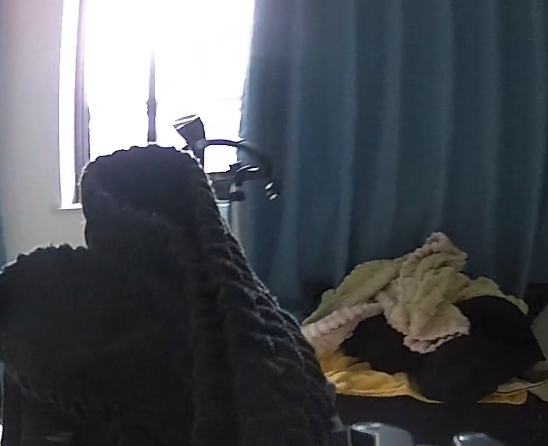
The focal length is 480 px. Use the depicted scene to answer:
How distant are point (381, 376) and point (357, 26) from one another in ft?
3.503

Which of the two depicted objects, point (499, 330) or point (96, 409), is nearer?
point (96, 409)

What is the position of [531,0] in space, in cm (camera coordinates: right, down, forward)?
(87.6, -79.8, 135.1)

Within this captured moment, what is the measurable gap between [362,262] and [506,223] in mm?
524

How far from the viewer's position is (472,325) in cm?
115.2

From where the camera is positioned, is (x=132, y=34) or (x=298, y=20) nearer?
(x=298, y=20)

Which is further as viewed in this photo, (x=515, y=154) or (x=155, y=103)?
(x=155, y=103)

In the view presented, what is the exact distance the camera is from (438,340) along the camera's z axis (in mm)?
1138

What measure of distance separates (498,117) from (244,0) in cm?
94.9

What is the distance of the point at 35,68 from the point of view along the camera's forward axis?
64.64 inches

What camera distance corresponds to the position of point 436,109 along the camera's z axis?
1.469 meters

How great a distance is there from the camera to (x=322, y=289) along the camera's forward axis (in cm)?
157.1

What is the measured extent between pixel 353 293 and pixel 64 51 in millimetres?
1382

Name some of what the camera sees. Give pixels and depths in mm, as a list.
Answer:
- blue curtain (456, 101): 1457 mm
- thick ribbed waistband (162, 287): 99 mm

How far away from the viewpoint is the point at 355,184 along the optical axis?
1.532 metres

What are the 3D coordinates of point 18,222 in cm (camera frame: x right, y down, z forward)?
(-102.3, -3.2, 173.4)

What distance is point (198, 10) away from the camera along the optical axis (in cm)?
164.0

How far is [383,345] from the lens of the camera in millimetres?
1229
